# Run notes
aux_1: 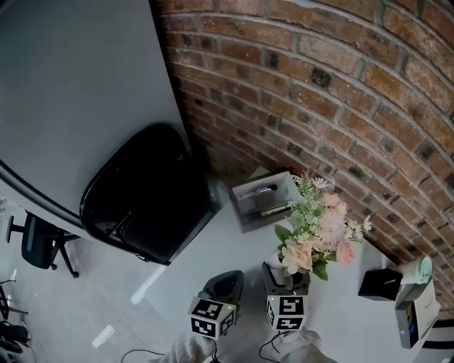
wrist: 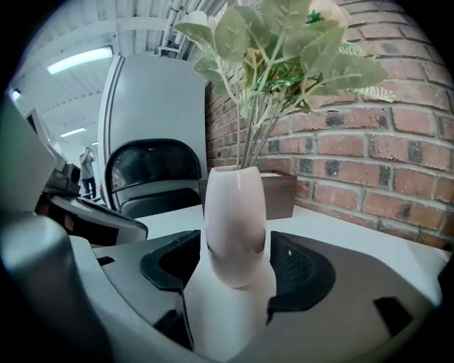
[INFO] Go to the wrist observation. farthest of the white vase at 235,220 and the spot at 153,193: The spot at 153,193
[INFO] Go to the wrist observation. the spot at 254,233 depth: 69 mm
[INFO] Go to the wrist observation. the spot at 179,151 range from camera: 455 mm
